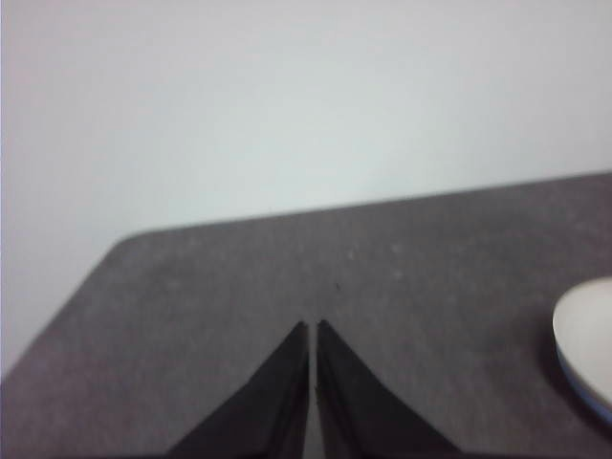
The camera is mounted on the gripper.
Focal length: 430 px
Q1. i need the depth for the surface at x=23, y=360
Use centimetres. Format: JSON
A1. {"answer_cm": 44.9}

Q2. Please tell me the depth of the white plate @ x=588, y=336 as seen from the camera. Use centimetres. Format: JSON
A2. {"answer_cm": 37.2}

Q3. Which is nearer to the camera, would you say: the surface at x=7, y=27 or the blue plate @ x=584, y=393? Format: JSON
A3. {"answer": "blue plate @ x=584, y=393"}

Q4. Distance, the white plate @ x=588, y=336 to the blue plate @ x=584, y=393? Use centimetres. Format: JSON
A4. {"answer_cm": 8.6}

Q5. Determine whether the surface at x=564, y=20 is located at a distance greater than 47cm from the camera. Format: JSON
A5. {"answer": true}

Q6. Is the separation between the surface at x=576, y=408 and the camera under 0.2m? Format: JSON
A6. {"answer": false}

